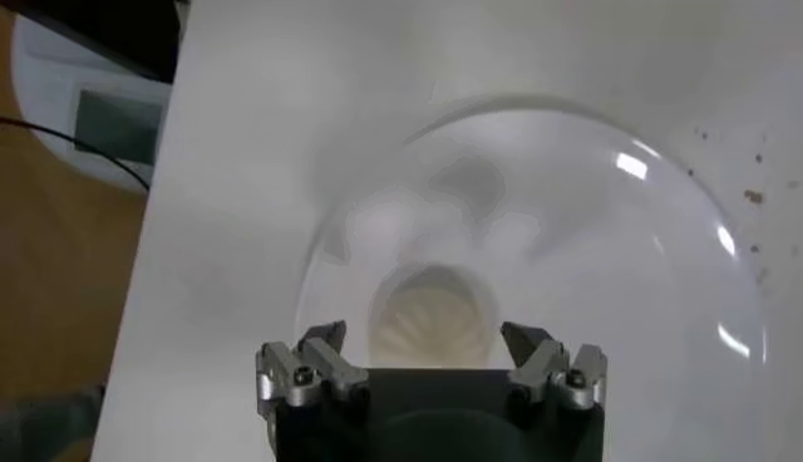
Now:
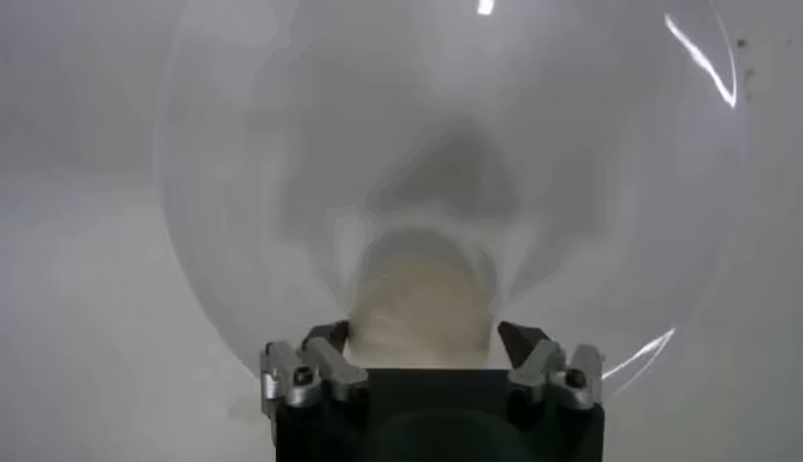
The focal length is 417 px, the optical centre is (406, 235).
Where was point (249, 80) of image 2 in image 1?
[368, 265]
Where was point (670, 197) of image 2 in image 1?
[708, 372]
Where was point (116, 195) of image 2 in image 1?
[252, 345]
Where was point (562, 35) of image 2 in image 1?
[612, 239]
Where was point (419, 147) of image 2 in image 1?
[496, 320]
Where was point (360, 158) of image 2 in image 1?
[449, 327]
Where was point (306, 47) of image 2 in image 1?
[413, 241]
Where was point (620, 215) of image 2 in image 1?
[664, 385]
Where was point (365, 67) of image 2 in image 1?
[457, 257]
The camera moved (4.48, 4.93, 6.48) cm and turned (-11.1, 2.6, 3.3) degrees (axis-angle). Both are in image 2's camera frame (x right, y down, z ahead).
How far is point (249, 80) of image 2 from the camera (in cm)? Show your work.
Match in image 1: (368, 265)
Lens distortion: small
Corrected for the turn = (368, 265) rotated by (11.1, -2.6, -3.3) degrees = (348, 187)
Parallax in y = 187 − 80 = 107 px
Pixels from centre = 187 − 235 = -48 px
Depth = (focal length × move down − pixels from centre × move ahead) ÷ parallax = (417 × 4.93 − (-48) × 6.48) ÷ 107 = (2055.81 − (-311.04)) ÷ 107 = 2366.85 ÷ 107 = 22.1 cm
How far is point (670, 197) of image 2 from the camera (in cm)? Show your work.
Match in image 1: (708, 372)
Lens distortion: small
Corrected for the turn = (708, 372) rotated by (11.1, -2.6, -3.3) degrees = (674, 269)
Parallax in y = 269 − 197 = 72 px
Pixels from centre = 269 − 235 = 34 px
Depth = (focal length × move down − pixels from centre × move ahead) ÷ parallax = (417 × 4.93 − 34 × 6.48) ÷ 72 = (2055.81 − 220.32) ÷ 72 = 1835.49 ÷ 72 = 25.5 cm
